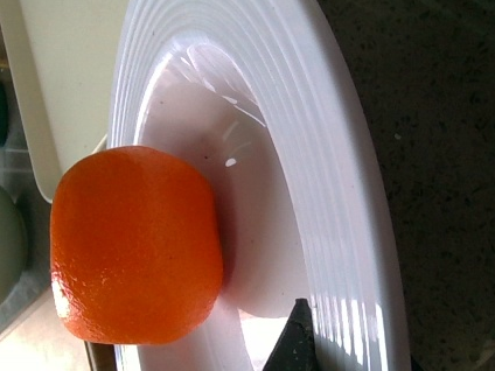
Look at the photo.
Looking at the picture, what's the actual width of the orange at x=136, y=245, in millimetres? about 53 millimetres
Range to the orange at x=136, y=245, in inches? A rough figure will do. about 6 inches
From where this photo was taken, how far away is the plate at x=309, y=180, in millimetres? about 76 millimetres
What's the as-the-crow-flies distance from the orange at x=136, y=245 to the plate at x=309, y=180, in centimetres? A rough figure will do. about 8 centimetres
